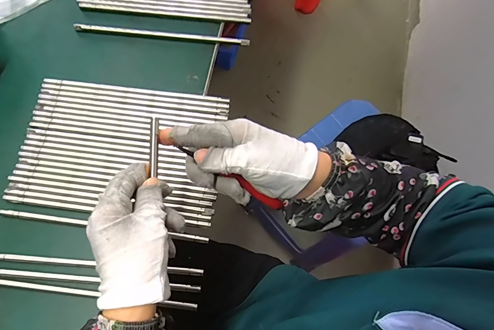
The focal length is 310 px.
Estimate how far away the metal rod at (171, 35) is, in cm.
42.9
